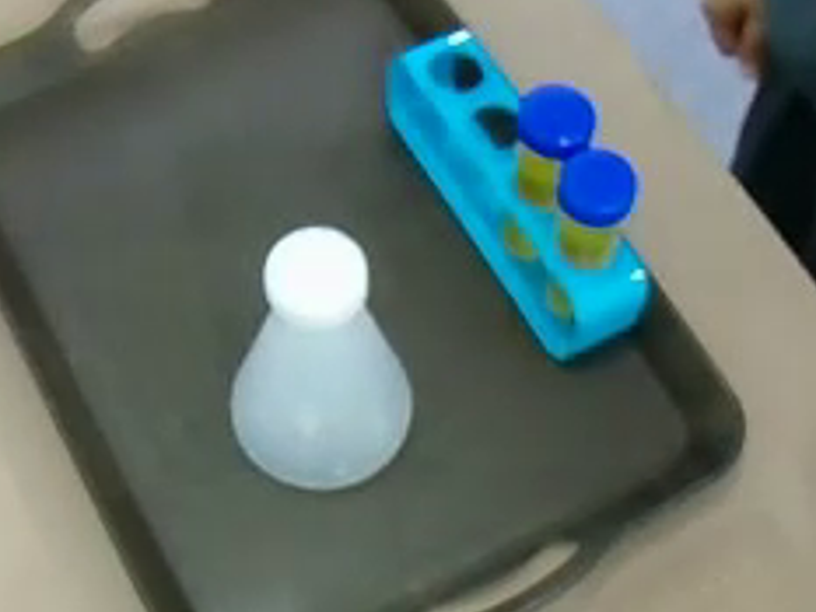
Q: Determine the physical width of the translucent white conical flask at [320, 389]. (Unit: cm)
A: 6.4 centimeters
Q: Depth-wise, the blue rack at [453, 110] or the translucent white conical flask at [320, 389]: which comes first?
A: the translucent white conical flask
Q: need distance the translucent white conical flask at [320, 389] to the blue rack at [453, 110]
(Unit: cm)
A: 17.4 centimeters
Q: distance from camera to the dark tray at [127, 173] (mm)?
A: 661 millimeters
